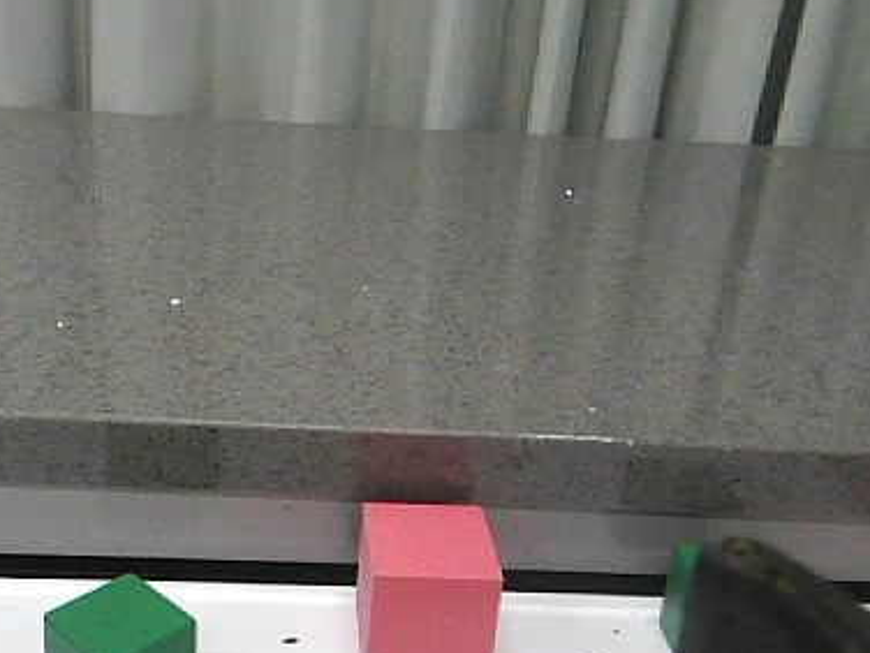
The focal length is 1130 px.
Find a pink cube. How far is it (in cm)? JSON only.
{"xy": [426, 556], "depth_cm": 52.2}
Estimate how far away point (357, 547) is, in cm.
59.0
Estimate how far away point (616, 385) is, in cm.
61.7
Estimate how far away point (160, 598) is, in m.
0.501
